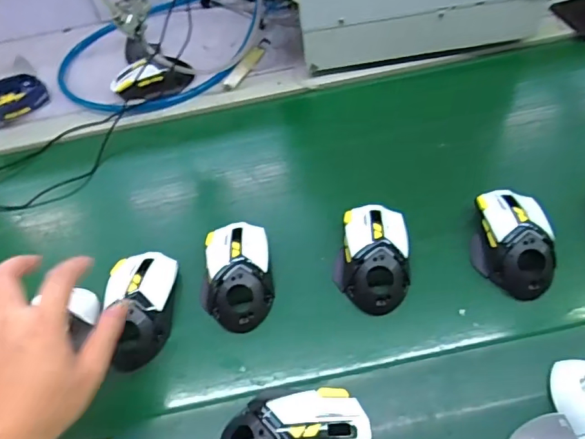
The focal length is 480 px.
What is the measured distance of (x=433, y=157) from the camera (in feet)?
1.935

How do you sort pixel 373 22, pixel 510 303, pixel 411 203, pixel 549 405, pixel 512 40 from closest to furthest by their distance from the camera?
pixel 549 405 → pixel 510 303 → pixel 411 203 → pixel 373 22 → pixel 512 40

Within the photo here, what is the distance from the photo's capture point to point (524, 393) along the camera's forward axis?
0.402 m

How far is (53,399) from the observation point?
1.107 ft

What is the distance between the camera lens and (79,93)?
0.711 metres

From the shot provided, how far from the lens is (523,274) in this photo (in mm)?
454

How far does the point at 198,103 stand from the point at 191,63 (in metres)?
0.082

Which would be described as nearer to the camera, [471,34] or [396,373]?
[396,373]

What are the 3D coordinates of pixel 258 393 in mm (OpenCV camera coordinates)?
(-31, 155, 426)

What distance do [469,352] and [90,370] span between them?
1.052 feet

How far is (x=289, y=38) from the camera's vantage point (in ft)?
2.482

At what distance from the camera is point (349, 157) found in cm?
62.2

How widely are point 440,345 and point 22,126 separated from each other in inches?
24.57

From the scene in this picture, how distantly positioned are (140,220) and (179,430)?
25.4cm

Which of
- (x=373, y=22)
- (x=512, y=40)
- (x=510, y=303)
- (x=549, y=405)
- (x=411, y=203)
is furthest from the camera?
(x=512, y=40)

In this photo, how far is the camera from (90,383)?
1.195ft

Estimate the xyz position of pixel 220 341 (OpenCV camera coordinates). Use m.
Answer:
(-0.070, 0.119, 0.467)

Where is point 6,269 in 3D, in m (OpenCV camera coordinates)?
(-0.227, 0.040, 0.379)

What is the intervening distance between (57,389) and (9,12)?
2.399 ft

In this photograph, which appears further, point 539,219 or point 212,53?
point 212,53

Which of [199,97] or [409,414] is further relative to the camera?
[199,97]

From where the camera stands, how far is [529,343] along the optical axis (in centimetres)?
43.0

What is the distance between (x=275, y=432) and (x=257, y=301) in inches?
5.15
